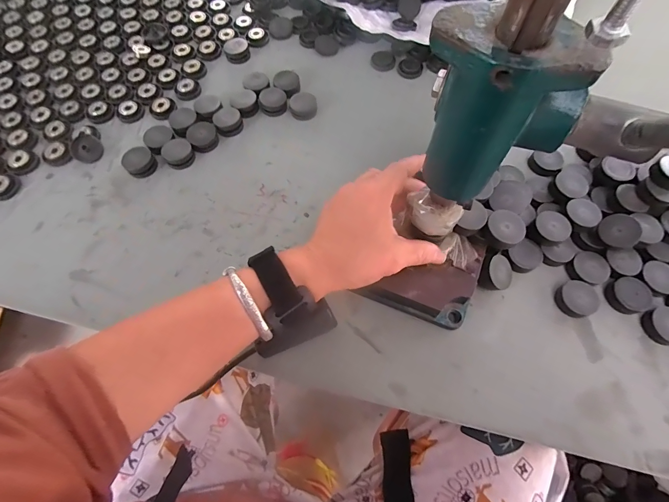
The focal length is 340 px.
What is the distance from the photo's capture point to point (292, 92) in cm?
42.2

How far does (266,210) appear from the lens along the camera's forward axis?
0.371 metres

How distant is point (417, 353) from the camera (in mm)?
304

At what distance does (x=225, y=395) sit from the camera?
373mm

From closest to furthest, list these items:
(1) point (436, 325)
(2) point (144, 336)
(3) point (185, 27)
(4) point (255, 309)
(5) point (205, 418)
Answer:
(2) point (144, 336) → (4) point (255, 309) → (1) point (436, 325) → (5) point (205, 418) → (3) point (185, 27)

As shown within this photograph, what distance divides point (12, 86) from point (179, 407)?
0.469m

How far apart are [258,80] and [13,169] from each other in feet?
1.010

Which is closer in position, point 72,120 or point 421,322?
point 421,322

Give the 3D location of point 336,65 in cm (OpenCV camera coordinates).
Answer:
(0.2, -25.3, 46.3)

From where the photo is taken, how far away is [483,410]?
0.284 meters

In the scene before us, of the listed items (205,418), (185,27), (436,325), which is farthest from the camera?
(185,27)

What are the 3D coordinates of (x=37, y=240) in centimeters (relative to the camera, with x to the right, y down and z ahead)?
(-31.2, -1.1, 35.6)

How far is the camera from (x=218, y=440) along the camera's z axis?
357mm

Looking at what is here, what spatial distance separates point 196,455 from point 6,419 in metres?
0.218

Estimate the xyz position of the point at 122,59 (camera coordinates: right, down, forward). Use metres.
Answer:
(-0.287, -0.259, 0.458)

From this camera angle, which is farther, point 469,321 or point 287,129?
point 287,129

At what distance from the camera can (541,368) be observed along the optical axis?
292 mm

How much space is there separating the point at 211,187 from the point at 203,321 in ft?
0.686

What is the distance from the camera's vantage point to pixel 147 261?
1.133ft

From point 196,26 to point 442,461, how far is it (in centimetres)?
62.4

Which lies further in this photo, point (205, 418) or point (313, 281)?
point (205, 418)

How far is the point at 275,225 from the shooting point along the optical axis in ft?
1.189

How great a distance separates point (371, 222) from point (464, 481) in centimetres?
25.5
